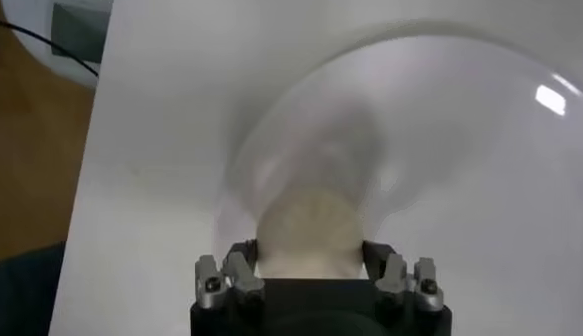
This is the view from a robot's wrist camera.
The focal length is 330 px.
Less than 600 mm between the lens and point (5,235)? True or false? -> false
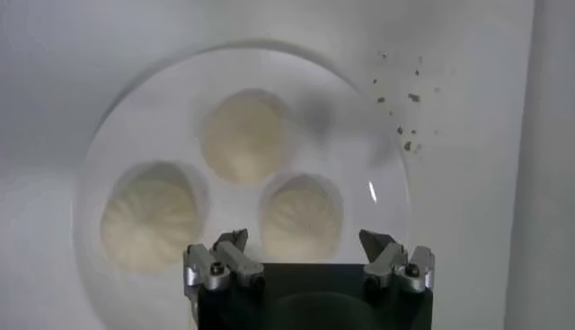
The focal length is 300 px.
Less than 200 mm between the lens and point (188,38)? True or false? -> false
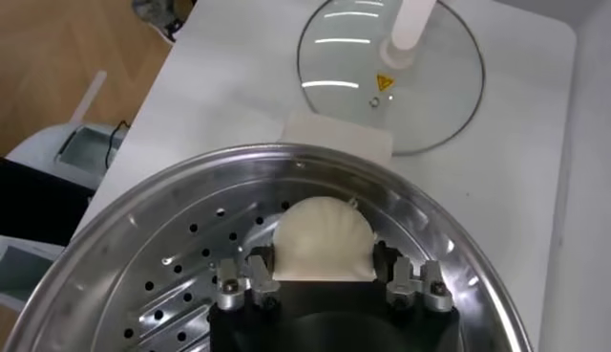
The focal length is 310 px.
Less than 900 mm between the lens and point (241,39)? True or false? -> true
